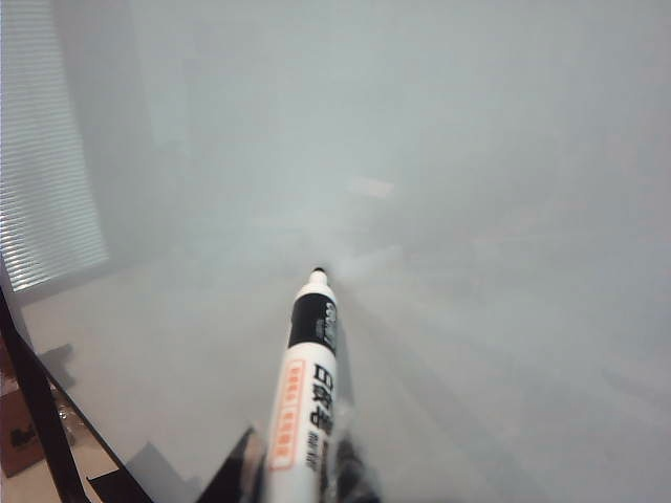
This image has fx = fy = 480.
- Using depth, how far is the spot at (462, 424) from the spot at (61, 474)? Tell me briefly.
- 122.8 cm
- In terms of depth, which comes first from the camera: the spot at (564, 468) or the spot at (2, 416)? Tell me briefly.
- The spot at (564, 468), I think.
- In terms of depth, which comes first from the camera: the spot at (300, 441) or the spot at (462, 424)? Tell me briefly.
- The spot at (300, 441), by the look of it.
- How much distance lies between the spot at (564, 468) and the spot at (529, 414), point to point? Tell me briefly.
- My estimate is 1.9 cm.
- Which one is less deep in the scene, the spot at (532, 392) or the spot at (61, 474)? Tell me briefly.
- The spot at (532, 392).
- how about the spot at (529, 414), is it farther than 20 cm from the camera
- No.
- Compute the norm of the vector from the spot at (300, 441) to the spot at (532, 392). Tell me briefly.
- About 8.4 cm.
